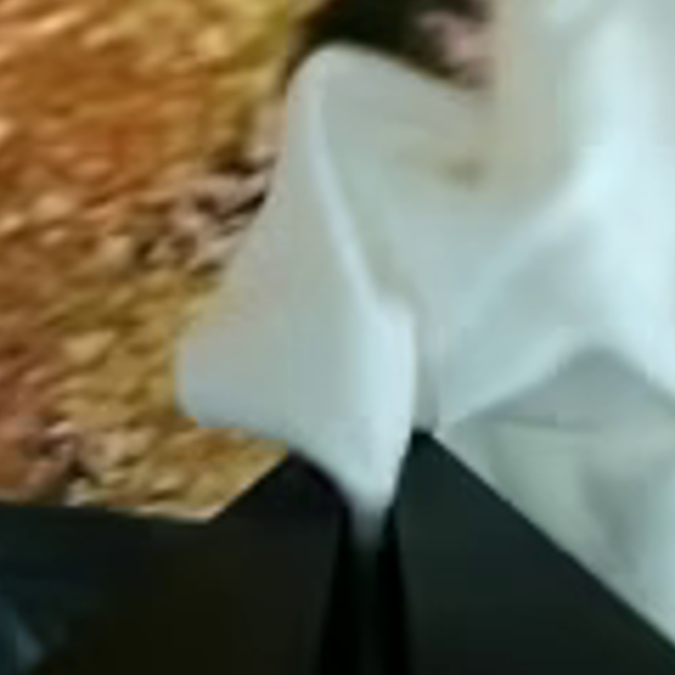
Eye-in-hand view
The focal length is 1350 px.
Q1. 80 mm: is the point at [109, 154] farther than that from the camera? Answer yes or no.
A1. yes

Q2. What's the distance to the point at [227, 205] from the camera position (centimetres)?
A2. Estimated at 17.8 cm.

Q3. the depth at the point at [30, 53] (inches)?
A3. Roughly 6.0 in from the viewpoint.

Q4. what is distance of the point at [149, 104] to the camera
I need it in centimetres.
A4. Around 16.4 cm.

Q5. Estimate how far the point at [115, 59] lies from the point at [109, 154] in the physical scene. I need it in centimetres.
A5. About 1.3 cm.

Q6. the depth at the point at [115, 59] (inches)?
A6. Somewhere near 6.2 in.

